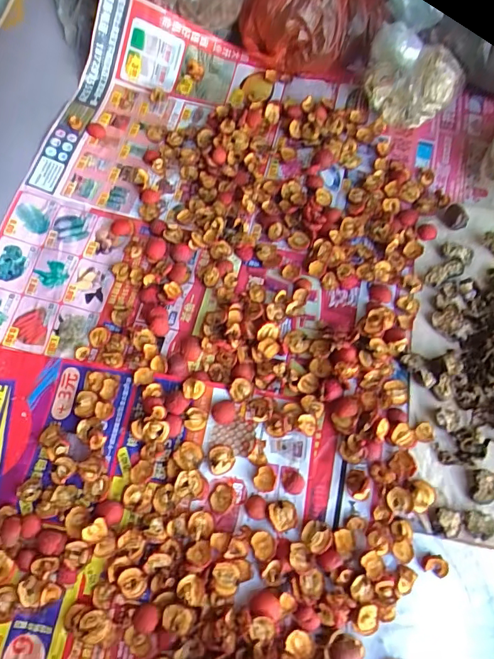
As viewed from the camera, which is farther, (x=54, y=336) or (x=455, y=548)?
(x=54, y=336)

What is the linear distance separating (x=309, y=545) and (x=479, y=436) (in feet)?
0.601

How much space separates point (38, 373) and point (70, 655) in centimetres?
23.1

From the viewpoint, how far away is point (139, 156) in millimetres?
500

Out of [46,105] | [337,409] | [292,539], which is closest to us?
[292,539]

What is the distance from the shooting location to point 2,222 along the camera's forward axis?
447 mm

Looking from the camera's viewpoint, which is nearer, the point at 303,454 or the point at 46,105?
the point at 303,454

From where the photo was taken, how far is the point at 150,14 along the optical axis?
0.526 metres

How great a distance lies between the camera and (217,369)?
405 mm

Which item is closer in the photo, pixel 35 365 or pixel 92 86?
pixel 35 365

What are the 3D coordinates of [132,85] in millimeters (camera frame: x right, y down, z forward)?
(-143, -305, 537)

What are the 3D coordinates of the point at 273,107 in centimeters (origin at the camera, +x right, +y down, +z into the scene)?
(3.2, -26.7, 51.7)

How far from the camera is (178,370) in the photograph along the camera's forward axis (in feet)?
1.304

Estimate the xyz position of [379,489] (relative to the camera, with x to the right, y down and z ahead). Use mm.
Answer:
(113, 136, 367)

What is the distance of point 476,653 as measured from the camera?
0.340 meters

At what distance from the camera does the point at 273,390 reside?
0.397 metres

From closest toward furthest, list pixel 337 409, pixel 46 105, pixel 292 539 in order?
pixel 292 539 < pixel 337 409 < pixel 46 105

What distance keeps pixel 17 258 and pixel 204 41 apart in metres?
0.353

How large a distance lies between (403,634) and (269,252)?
13.85 inches

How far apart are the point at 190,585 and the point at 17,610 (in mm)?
136

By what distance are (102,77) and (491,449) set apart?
1.980 ft

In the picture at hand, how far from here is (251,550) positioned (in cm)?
34.8

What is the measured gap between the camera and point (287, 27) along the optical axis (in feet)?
1.611
